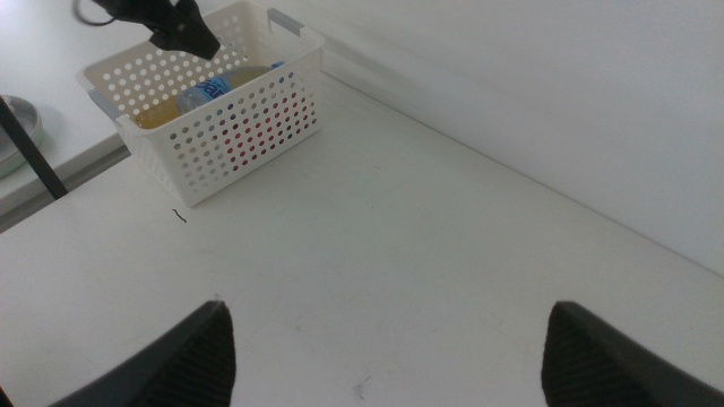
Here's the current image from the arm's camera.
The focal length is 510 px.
<question>What depth does the camera see the bin located at (226, 124) at, in centimeters?</question>
<answer>61.3</answer>
<question>From where this photo was taken, how far away is point (60, 391), in centimeters?</question>
<answer>50.4</answer>
<question>which one closer to camera, the table located at (430, 260) or point (206, 344)?</question>
<answer>point (206, 344)</answer>
<question>Order point (696, 94) and point (225, 86) by distance to the camera: which is closest?</question>
<answer>point (696, 94)</answer>
<question>From where this photo was taken, how far away is point (623, 35), in centimeters?</question>
<answer>50.5</answer>
